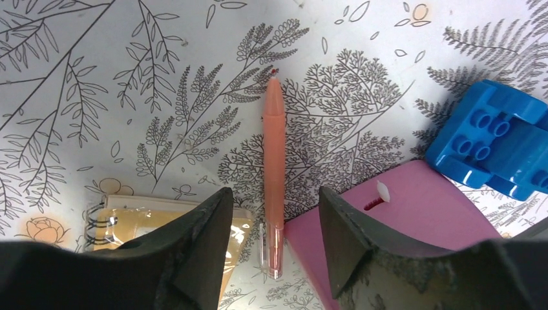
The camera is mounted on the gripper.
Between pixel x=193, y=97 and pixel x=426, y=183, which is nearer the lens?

pixel x=193, y=97

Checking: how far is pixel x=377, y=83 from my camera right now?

14.7 cm

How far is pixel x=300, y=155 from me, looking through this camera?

15.9 cm

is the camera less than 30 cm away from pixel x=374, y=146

yep

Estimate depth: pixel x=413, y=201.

15.7 cm

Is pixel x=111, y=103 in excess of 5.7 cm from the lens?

yep

